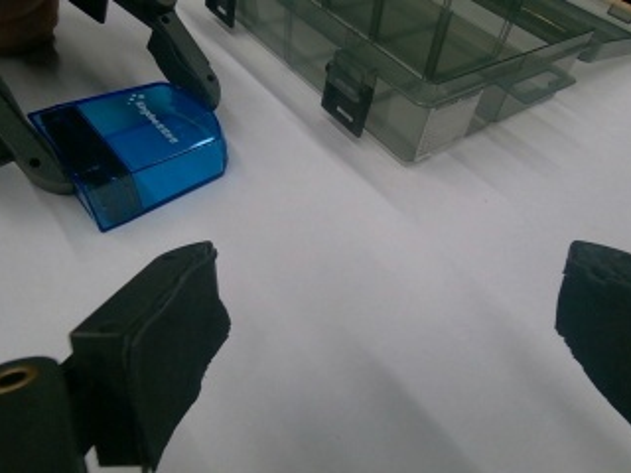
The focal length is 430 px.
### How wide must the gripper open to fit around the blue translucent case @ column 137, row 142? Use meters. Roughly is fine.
about 0.06 m

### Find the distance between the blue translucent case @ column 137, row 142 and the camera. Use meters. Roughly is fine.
about 0.16 m

